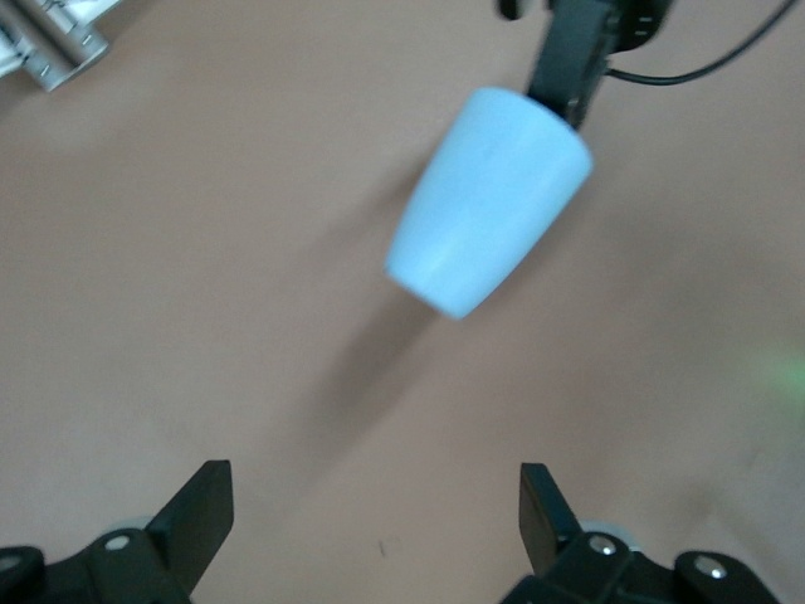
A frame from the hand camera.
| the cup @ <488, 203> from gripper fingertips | 0.201 metres |
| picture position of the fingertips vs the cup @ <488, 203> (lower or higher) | lower |
